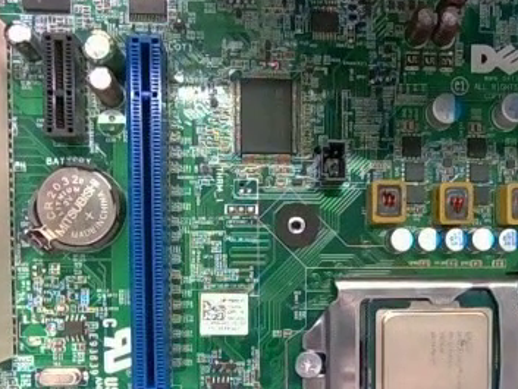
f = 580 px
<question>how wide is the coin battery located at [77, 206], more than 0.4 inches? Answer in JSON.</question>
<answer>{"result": true}</answer>
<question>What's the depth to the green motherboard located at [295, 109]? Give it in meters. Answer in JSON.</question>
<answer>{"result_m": 0.156}</answer>
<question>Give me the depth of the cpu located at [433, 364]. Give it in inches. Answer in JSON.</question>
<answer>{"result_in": 6.2}</answer>
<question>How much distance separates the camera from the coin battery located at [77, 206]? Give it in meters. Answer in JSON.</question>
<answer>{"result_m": 0.146}</answer>
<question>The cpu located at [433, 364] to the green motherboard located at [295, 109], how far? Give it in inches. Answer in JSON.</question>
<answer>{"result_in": 3.1}</answer>
